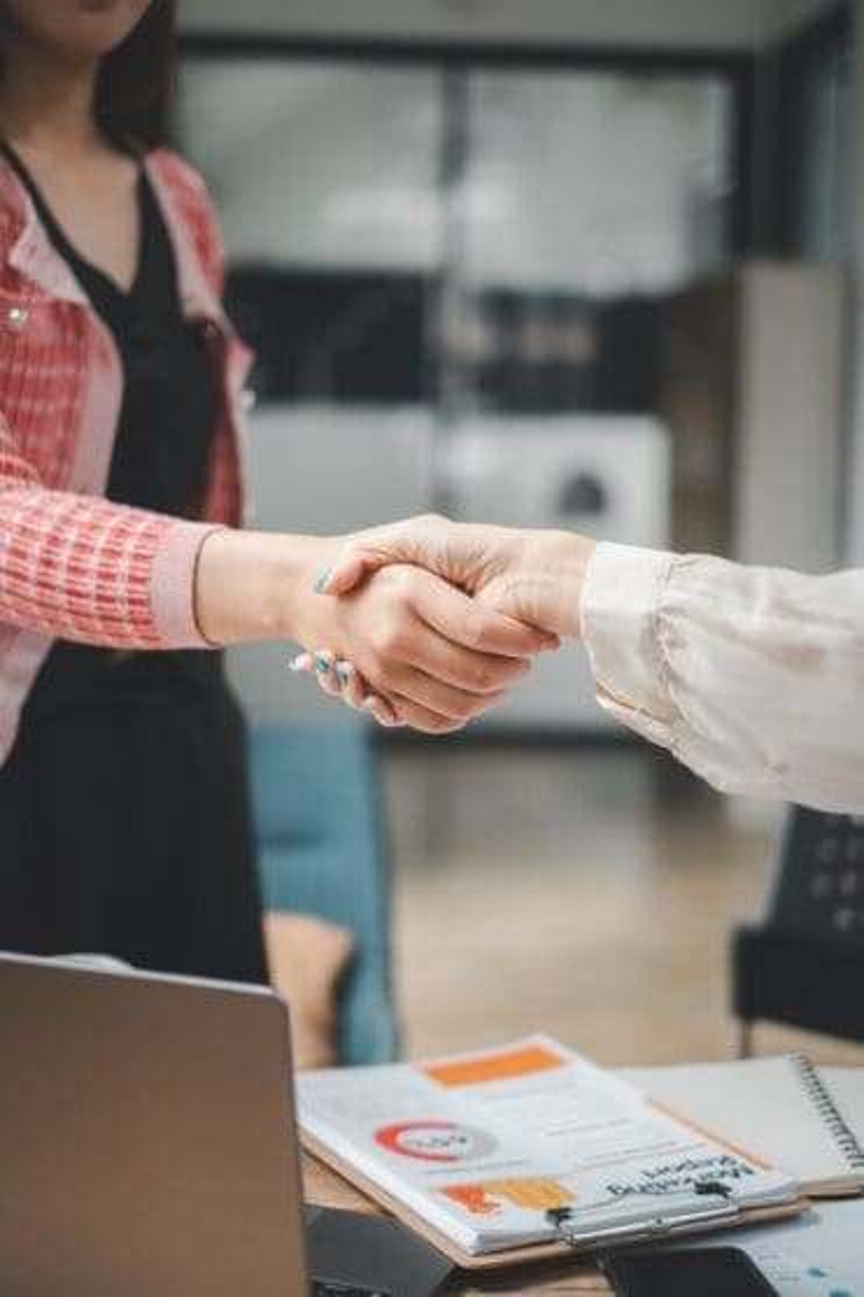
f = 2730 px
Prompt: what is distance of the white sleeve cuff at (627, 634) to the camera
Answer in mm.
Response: approximately 1440 mm

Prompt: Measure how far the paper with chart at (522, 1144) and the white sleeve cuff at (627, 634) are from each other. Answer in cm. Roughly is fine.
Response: approximately 33 cm

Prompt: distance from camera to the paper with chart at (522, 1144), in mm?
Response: approximately 1574 mm

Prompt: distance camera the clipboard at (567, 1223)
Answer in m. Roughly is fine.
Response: approximately 1.47 m

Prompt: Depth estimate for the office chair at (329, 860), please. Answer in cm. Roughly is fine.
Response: approximately 320 cm

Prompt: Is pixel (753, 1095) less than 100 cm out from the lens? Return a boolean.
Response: false

